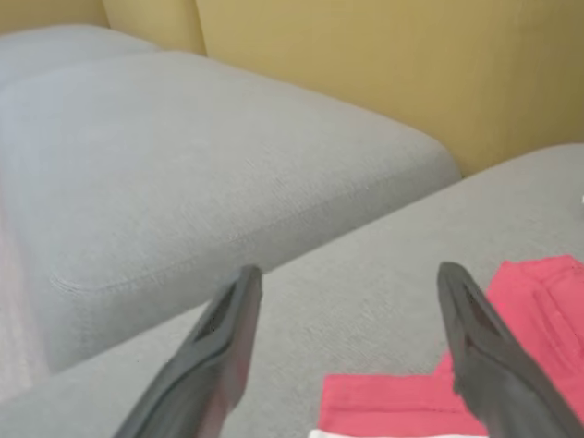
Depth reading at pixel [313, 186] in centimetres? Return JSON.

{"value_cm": 53.7}

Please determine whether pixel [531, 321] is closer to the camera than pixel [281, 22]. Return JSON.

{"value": true}

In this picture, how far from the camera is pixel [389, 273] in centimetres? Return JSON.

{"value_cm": 32.6}

